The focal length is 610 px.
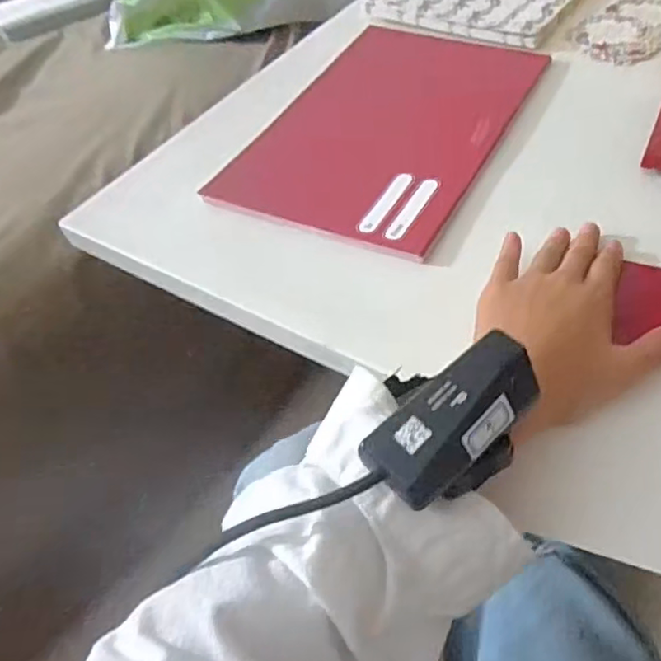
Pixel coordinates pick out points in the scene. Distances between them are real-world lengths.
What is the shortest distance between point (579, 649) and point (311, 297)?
10.39 inches

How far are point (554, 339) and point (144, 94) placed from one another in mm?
692

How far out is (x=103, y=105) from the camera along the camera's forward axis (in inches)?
32.32

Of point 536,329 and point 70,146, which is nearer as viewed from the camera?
point 536,329

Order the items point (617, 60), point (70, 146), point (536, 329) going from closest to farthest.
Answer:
point (536, 329), point (617, 60), point (70, 146)

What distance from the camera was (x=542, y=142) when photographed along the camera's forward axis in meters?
0.439

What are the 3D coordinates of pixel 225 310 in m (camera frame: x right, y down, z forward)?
(-0.061, -0.010, 0.406)

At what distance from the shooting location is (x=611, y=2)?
1.848 feet

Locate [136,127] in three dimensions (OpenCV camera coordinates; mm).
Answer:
(-210, -228, 775)

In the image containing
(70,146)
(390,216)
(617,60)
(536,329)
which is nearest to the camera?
(536,329)

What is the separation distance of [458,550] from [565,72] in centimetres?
42.5

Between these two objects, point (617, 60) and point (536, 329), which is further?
point (617, 60)

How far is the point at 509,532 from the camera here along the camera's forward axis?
23.2cm

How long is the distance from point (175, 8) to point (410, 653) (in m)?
0.857

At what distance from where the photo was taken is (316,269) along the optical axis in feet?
1.309

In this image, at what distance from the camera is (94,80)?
85.8 cm

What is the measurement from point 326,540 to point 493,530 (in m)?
0.067

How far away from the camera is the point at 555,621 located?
33.1 cm

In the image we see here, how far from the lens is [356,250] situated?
1.317 feet

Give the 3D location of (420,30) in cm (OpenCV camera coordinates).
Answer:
(8.8, -26.4, 56.3)

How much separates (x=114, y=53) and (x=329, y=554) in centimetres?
84.9

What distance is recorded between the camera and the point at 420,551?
0.225m
